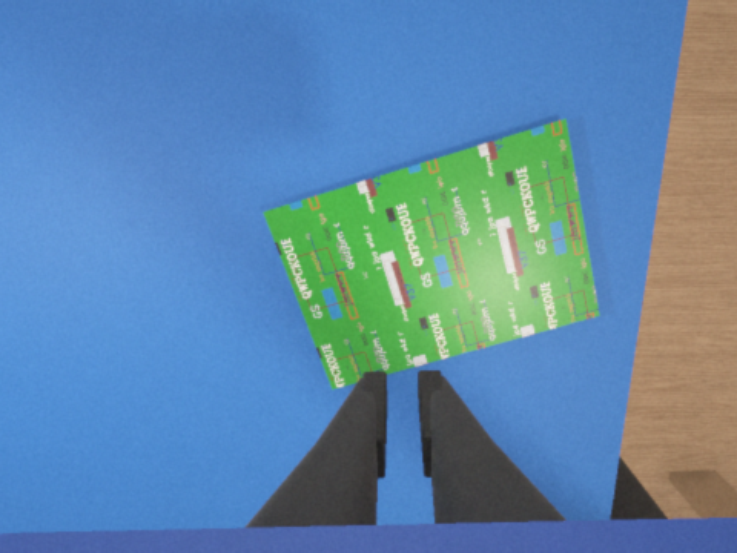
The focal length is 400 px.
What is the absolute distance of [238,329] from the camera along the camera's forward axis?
1.191 ft

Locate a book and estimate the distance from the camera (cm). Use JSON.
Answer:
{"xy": [441, 255], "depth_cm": 32.3}

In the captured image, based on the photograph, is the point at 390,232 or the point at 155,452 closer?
the point at 390,232

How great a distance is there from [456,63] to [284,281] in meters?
0.217

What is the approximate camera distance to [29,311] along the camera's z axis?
14.54 inches

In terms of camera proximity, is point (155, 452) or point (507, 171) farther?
point (155, 452)

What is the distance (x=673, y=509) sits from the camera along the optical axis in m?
1.347

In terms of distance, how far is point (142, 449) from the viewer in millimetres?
403

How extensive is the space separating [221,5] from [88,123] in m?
0.134

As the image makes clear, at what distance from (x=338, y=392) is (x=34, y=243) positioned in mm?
278

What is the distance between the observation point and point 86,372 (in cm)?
38.3

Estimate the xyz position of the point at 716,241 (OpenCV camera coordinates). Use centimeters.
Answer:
(100.5, -9.9, 108.7)

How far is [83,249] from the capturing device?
35.1cm

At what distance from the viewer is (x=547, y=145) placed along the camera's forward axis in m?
0.295

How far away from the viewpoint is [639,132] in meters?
0.297

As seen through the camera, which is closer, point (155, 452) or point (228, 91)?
point (228, 91)

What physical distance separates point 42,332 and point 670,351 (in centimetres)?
147.9

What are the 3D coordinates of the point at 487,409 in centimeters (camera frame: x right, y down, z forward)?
(11.3, 12.5, 37.1)
